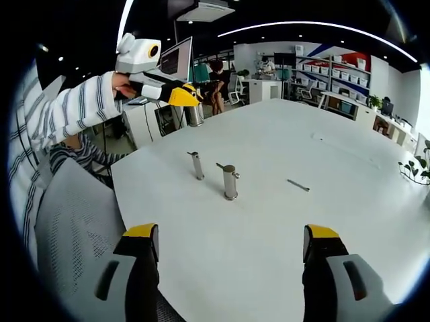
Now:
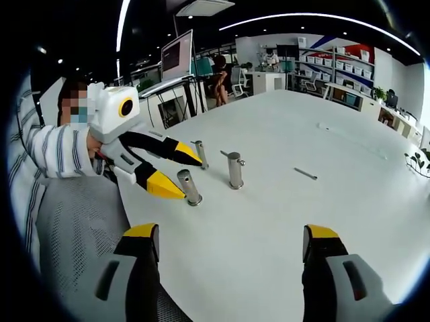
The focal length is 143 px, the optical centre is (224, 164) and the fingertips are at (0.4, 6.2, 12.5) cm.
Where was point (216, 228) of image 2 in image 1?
[212, 236]
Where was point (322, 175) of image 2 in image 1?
[315, 186]
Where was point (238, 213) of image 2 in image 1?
[233, 223]
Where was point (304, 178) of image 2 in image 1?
[297, 189]
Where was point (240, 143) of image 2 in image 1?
[235, 154]
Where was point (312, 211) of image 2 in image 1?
[304, 221]
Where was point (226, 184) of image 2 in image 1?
[221, 194]
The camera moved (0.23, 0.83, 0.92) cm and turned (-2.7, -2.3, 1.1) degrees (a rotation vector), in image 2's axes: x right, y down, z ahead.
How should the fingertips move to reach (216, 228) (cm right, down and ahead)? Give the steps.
In image 1: (212, 236)
Lens distortion: small
With the camera's turn undone = (212, 236) rotated by (2.7, 2.3, -1.1) degrees = (219, 228)
Parallax in x = 219 − 216 = 3 px, too small to triangulate
Depth by eye ≈ 19.1 cm
Right of the camera ≈ -1.1 cm
Down from the camera ≈ 9.3 cm
Offset = (right, down, depth) − fingertips = (-1.1, 9.3, 19.1) − (0.4, 6.2, 12.5) = (-1.5, 3.1, 6.6) cm
Between the fingers? no
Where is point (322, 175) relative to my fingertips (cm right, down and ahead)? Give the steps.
In image 1: (315, 186)
Lens distortion: too large to triangulate
Depth by eye ≈ 23.9 cm
Right of the camera ≈ 20.1 cm
Down from the camera ≈ 2.3 cm
Offset = (right, down, depth) − fingertips = (20.1, 2.3, 23.9) − (0.4, 6.2, 12.5) = (19.7, -3.9, 11.4) cm
Between the fingers? no
